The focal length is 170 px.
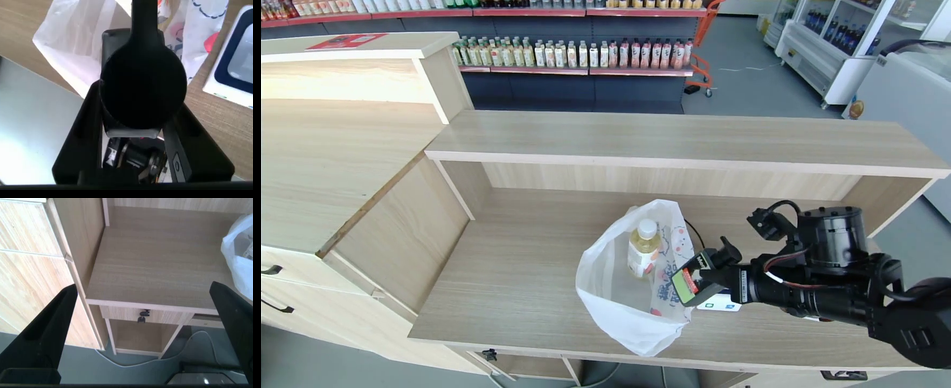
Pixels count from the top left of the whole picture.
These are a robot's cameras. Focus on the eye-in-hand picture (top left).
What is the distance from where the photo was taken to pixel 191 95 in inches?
11.16

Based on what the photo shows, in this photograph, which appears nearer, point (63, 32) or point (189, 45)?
point (189, 45)

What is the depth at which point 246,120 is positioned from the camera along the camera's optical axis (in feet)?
0.835

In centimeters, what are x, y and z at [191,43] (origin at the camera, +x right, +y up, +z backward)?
(7.7, 6.1, -20.9)

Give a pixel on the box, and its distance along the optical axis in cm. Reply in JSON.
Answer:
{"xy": [217, 69], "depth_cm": 22.0}

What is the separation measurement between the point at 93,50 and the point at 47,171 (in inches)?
54.51

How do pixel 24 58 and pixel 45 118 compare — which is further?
pixel 45 118

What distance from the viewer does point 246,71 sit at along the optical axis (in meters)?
0.208

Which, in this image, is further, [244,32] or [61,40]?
[61,40]

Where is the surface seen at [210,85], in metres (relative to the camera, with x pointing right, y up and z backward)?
(0.108, 0.012, -0.229)

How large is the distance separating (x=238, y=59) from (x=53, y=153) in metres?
1.439

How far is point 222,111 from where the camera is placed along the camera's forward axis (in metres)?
0.266

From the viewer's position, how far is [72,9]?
0.962ft

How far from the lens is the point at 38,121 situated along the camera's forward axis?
4.648ft

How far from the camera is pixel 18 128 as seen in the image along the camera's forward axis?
150.5cm

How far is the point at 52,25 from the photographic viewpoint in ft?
0.938

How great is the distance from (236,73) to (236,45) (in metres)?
0.034

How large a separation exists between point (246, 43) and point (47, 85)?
56.30 inches
